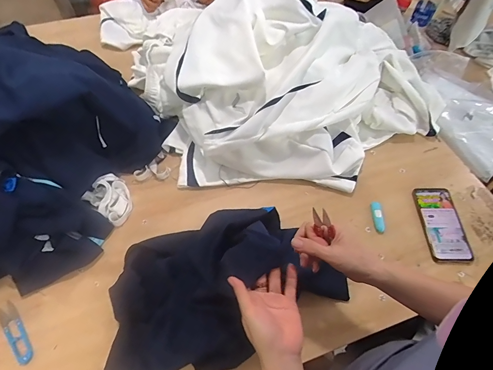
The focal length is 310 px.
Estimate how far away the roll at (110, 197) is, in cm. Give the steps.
Opposite edges: (93, 182), (130, 213)
Actual span across the line of sight ~ 10.3 cm
Span in pixels = sqrt((130 - 93)**2 + (213 - 182)**2) = 48 px
Depth = focal length * actual span / span in pixels = 310 * 10.3 / 48 = 66.5 cm
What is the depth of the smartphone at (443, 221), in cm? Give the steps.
Opposite edges: (427, 188), (455, 262)
Actual span across the line of sight ~ 16.5 cm
Span in pixels = sqrt((455 - 427)**2 + (262 - 188)**2) = 79 px
Depth = focal length * actual span / span in pixels = 310 * 16.5 / 79 = 64.7 cm
